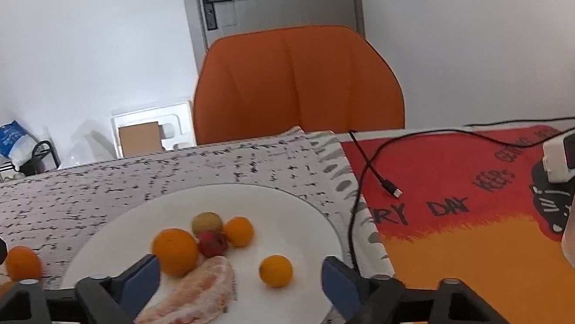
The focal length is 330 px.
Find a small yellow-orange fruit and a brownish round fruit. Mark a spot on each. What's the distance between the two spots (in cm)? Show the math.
Small yellow-orange fruit: at (276, 271), depth ≈ 21.8 cm
Brownish round fruit: at (206, 223), depth ≈ 27.8 cm
Offset in the image plane ≈ 6.0 cm
Depth offset = 27.8 - 21.8 = 6.0 cm
Distance = sqrt(offset in the image plane^2 + depth offset^2) = sqrt(6.0^2 + 6.0^2) = 8.5 cm
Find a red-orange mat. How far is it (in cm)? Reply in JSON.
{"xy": [469, 244], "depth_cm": 23.6}
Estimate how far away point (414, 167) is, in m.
0.366
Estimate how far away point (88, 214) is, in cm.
37.1
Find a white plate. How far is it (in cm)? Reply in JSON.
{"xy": [287, 209], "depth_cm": 26.9}
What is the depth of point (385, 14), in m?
1.193
